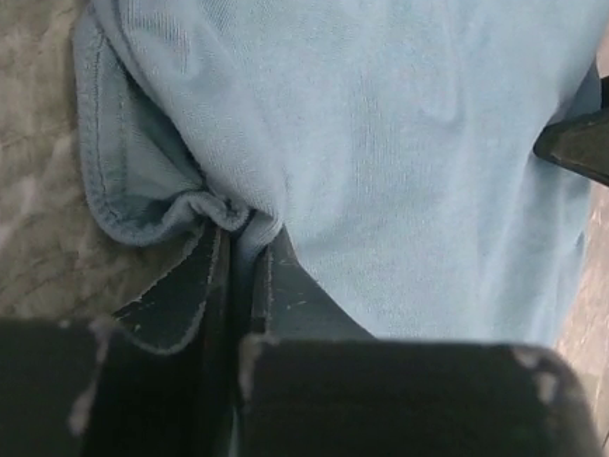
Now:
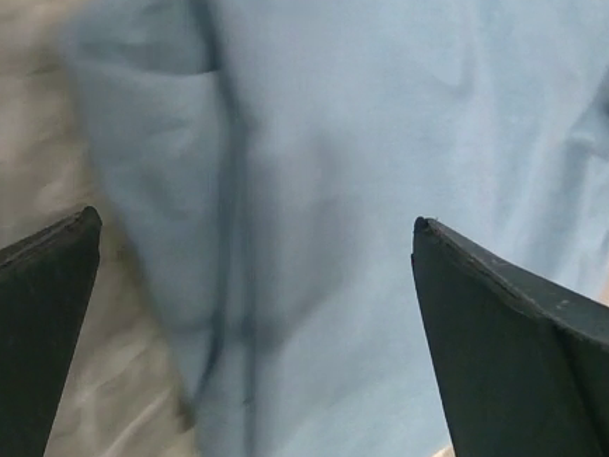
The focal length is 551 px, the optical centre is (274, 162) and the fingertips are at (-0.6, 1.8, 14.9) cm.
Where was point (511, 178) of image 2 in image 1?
[489, 209]
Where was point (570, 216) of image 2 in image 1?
[547, 233]
